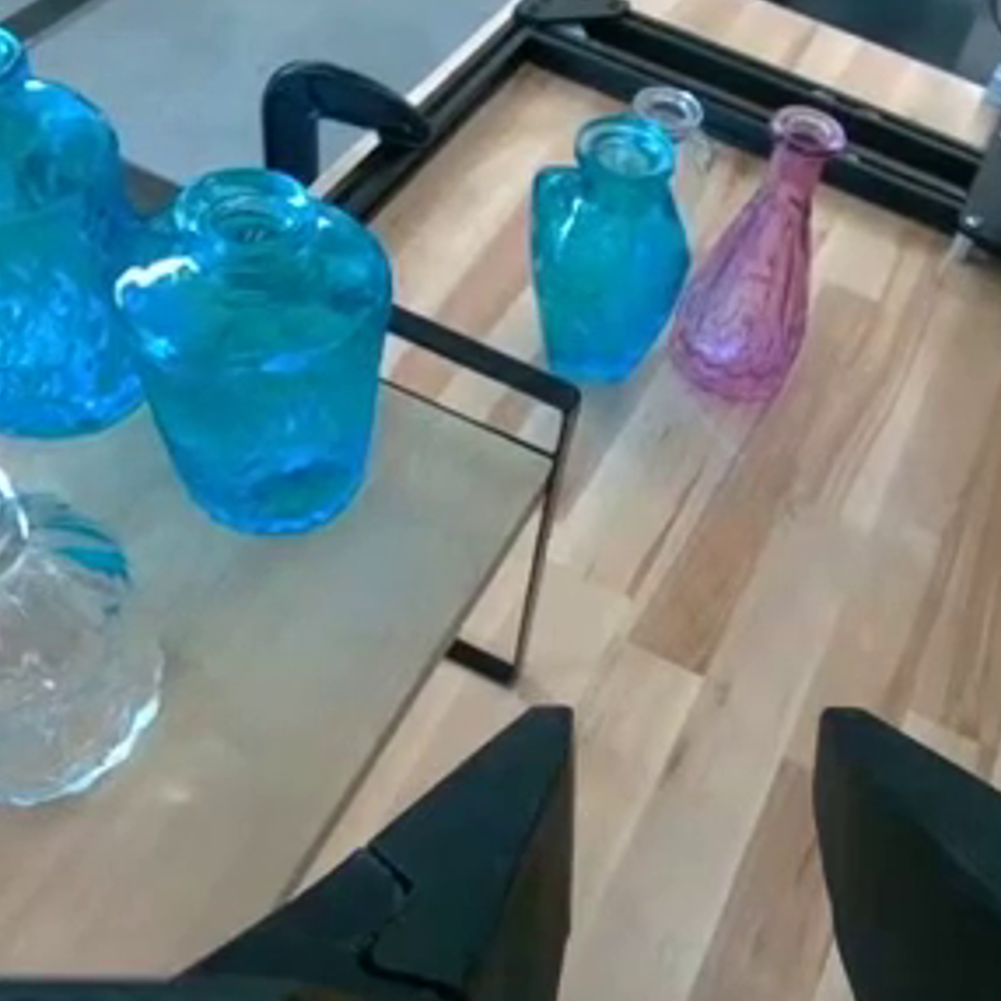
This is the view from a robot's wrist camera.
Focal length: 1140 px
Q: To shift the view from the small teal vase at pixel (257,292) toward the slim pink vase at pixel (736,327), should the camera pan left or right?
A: Right.
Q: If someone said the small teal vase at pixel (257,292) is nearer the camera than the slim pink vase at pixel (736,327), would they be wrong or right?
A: Right.
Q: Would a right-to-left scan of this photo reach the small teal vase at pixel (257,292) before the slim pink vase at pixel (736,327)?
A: No.
